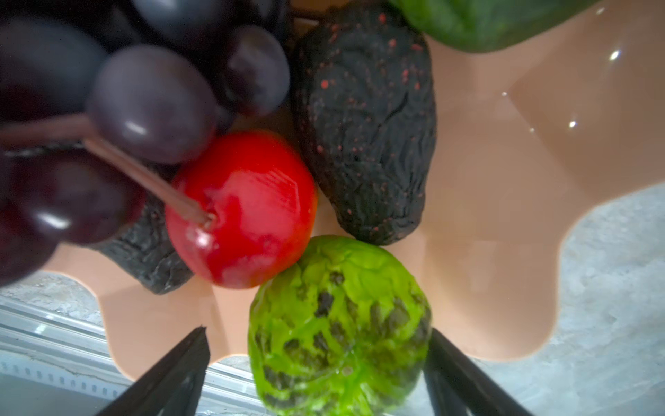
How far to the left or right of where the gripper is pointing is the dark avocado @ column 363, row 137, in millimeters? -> right 13 millimeters
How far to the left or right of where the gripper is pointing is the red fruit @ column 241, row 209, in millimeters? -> left 21 millimeters
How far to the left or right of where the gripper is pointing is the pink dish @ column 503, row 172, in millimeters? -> right 81 millimeters
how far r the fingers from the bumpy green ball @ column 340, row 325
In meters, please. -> 0.030 meters
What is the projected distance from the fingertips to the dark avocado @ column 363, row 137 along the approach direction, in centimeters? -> 1.1 centimeters
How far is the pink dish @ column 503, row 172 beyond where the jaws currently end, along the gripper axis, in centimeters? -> 3.6 centimeters
